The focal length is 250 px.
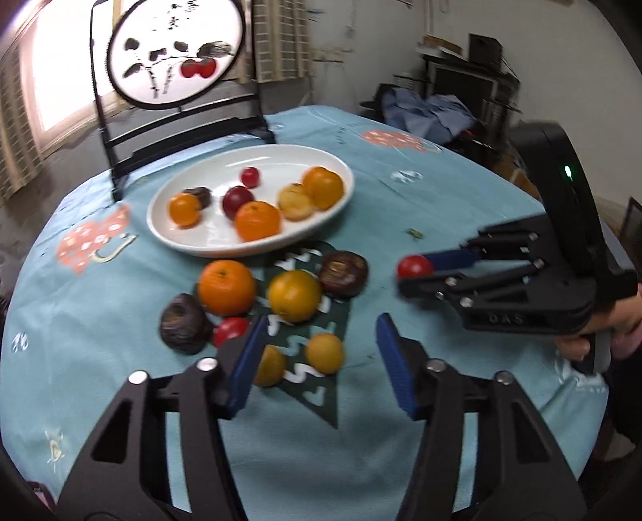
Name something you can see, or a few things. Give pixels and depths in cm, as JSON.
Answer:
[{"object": "small yellow fruit", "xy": [324, 353], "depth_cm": 14.5}]

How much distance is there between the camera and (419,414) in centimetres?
6.0

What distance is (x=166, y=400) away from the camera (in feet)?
0.193

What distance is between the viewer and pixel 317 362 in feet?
0.468

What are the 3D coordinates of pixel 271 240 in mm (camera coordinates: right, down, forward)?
(-40, -11, 195)

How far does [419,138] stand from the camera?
19.90 inches

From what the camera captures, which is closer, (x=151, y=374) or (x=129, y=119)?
(x=151, y=374)

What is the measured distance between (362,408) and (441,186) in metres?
0.313

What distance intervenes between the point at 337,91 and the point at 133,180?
1170 mm

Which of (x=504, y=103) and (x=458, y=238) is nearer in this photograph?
(x=458, y=238)

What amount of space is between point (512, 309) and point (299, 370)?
136 mm

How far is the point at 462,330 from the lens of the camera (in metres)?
0.169

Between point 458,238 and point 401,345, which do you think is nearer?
point 401,345

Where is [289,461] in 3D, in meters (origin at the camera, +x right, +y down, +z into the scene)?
(-0.019, 0.123, 0.106)

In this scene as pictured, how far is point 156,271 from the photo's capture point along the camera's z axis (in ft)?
0.697

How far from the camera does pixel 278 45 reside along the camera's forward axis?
0.713m

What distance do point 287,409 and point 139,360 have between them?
12.6 cm

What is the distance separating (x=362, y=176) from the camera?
1.100ft
